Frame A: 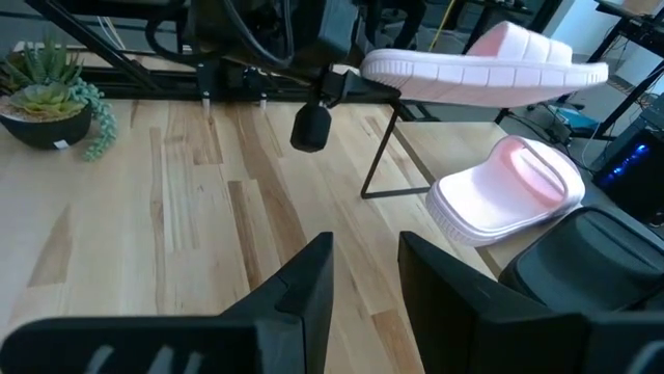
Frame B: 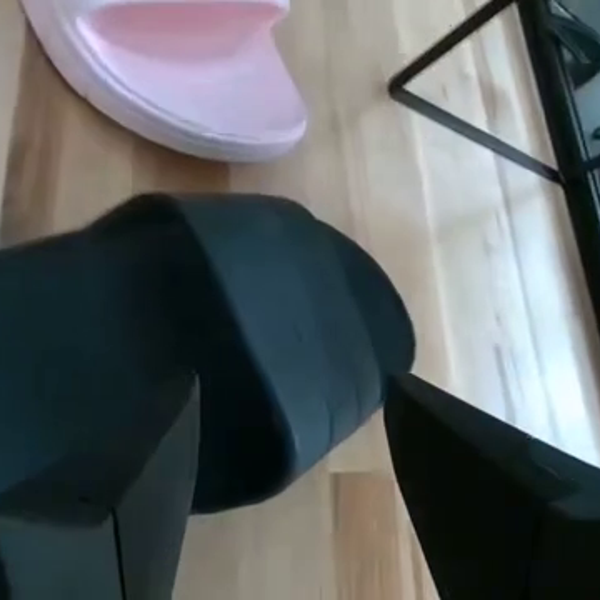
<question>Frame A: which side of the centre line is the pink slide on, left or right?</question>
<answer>right</answer>
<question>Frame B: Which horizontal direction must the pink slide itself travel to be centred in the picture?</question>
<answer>right</answer>
